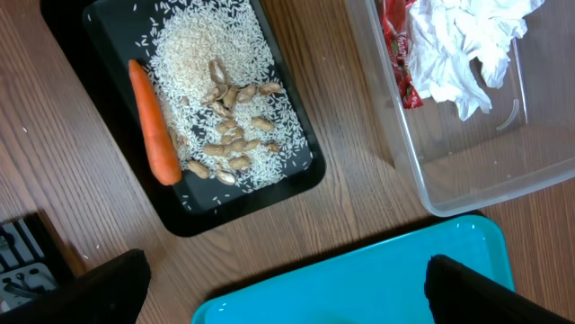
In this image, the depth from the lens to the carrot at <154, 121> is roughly 30.2 cm.
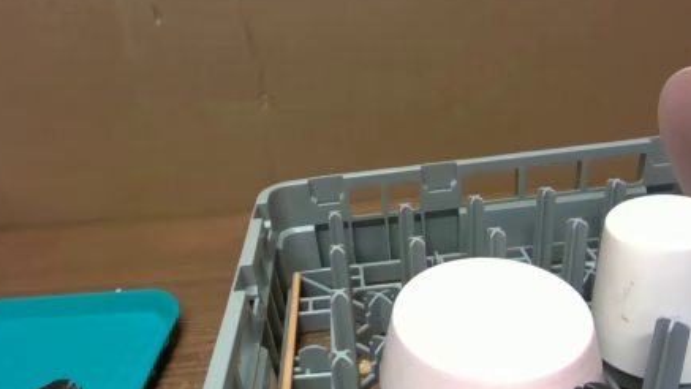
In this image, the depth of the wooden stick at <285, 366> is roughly 34.8 cm.
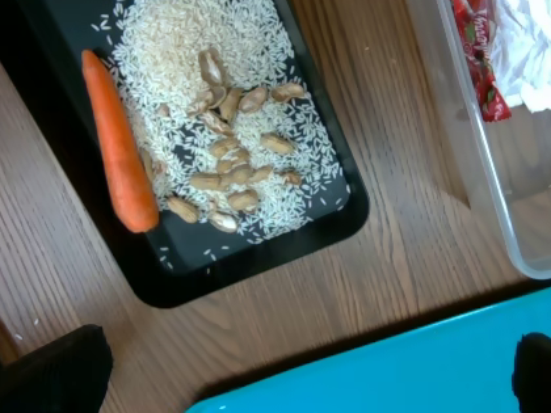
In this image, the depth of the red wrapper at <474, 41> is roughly 25.5 cm.
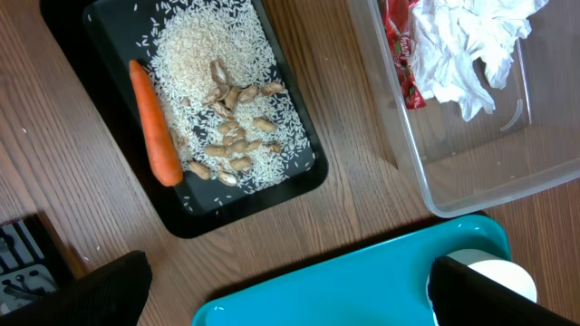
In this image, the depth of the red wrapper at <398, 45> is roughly 27.1 cm.
